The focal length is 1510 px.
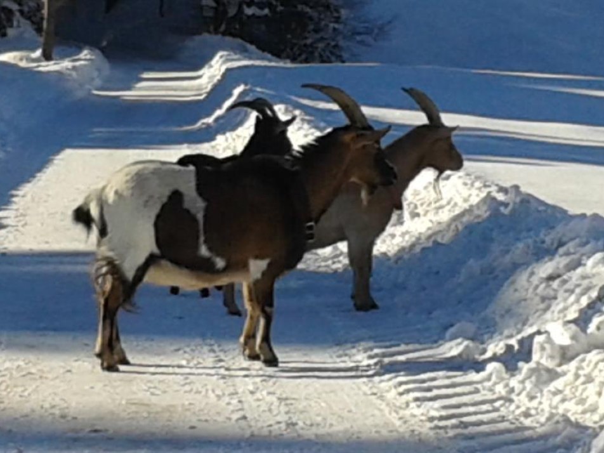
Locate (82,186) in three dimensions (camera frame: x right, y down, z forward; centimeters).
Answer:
(-286, -53, 1962)

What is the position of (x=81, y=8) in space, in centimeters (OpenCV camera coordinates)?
(-1026, -1014, 7006)

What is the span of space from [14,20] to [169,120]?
107 feet

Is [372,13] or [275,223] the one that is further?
[372,13]

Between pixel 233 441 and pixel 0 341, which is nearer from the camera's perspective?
pixel 233 441

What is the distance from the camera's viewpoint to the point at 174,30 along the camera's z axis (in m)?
68.7

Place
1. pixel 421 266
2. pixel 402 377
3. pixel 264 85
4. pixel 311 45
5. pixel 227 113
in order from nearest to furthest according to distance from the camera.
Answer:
pixel 402 377, pixel 421 266, pixel 227 113, pixel 264 85, pixel 311 45

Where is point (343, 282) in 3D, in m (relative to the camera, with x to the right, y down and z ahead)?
(0.37, 0.49, 13.26)

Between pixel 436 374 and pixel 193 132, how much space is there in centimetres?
1923

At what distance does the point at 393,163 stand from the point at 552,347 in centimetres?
398

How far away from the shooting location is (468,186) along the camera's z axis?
1532cm

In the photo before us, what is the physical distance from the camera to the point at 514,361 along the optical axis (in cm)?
973

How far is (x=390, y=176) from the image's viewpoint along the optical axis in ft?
35.6

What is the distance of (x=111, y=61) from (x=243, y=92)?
91.7 feet

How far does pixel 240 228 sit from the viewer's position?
31.9 ft

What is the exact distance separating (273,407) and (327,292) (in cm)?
408

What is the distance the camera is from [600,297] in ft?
32.0

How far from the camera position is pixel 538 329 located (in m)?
9.91

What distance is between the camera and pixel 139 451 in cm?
776

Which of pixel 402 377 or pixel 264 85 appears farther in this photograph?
pixel 264 85

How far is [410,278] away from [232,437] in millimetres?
5031

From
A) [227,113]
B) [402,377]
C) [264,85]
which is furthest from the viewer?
[264,85]

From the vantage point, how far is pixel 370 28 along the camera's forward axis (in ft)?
230
